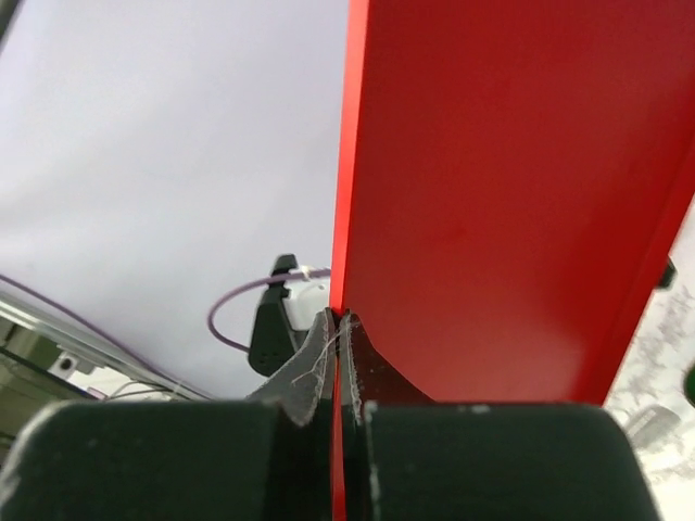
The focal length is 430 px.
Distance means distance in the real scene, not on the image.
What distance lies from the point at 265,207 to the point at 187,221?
159 mm

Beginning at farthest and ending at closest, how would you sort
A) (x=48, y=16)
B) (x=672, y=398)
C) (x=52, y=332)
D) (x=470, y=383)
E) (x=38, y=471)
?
(x=52, y=332) > (x=48, y=16) > (x=672, y=398) > (x=470, y=383) > (x=38, y=471)

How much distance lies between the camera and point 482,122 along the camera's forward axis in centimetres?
14.9

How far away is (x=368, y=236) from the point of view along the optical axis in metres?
0.140

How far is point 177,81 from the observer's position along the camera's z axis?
761mm

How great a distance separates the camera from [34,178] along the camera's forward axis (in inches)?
31.36

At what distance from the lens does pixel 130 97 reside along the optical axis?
0.763 m

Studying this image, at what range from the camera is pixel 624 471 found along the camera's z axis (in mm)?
30

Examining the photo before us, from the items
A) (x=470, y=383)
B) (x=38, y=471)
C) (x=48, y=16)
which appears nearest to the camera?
(x=38, y=471)

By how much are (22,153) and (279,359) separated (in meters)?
0.672

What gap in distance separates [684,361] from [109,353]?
3.211ft

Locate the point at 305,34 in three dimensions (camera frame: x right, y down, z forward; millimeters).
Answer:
(-71, -406, 751)

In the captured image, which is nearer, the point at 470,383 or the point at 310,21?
the point at 470,383

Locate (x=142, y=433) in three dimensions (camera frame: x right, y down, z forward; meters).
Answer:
(-0.016, 0.013, 0.032)

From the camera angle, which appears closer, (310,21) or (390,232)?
(390,232)

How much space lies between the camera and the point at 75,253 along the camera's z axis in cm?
85.0

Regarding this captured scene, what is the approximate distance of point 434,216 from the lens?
15.1 cm

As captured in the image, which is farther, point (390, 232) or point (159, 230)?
point (159, 230)

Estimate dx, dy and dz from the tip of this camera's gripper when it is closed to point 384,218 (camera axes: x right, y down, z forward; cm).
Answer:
(1.5, -3.5, -0.8)

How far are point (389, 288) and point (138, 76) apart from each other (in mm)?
791

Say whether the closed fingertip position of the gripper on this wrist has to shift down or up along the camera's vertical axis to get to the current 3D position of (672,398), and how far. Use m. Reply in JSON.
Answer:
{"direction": "down", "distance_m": 0.119}

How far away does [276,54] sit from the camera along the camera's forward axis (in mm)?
758

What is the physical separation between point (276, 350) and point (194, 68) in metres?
0.552

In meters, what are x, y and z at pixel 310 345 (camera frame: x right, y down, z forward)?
(-0.009, 0.022, 0.109)

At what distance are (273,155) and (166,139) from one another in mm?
199

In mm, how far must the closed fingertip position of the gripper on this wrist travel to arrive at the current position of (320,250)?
746

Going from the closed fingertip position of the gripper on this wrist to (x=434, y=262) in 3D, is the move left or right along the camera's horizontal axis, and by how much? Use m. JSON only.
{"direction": "right", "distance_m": 0.035}
